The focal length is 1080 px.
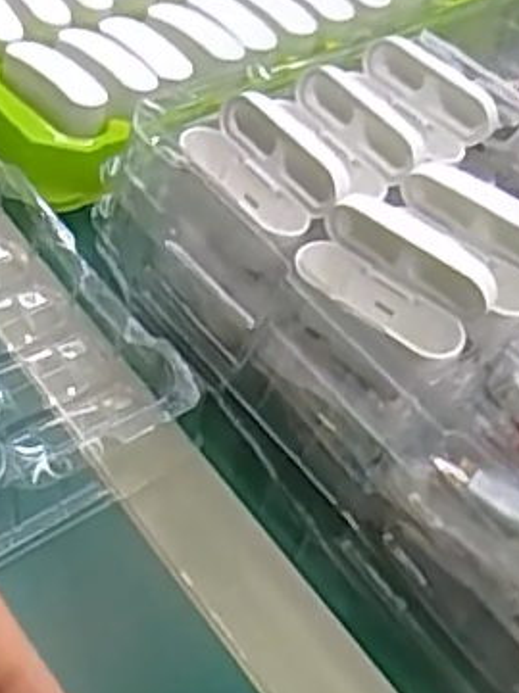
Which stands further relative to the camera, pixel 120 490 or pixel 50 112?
pixel 50 112

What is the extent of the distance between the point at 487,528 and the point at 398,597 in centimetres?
4.5

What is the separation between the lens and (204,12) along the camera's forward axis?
22.79 inches

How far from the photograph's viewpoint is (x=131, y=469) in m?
0.408

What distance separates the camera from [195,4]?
0.584m

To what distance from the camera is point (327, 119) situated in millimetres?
450

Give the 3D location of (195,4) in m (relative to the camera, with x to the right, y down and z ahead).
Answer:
(-0.035, -0.191, 0.584)

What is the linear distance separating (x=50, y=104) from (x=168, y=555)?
0.235m

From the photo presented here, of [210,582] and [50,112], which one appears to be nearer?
[210,582]

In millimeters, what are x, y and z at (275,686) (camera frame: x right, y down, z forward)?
(4, 112, 376)

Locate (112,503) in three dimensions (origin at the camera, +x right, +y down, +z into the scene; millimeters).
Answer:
(-55, 58, 401)

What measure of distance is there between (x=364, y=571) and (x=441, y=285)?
4.36 inches

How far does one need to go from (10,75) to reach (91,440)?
21.1 cm

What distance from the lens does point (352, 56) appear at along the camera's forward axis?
1.584ft

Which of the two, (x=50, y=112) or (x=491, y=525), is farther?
(x=50, y=112)

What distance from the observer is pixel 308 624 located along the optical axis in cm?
39.0

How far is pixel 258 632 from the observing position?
1.263ft

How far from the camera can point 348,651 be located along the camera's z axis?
0.386 metres

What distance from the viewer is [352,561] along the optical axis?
1.363 ft

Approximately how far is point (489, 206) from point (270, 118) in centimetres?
8.8
